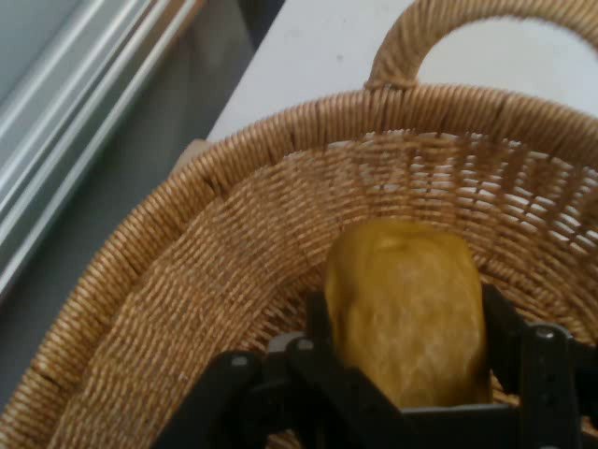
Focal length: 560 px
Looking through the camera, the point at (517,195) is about 25.8 centimetres away.
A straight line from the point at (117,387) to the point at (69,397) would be 1.9 centimetres long.
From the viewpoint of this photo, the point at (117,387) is 24.5 centimetres away.
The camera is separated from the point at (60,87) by 34.9 centimetres.
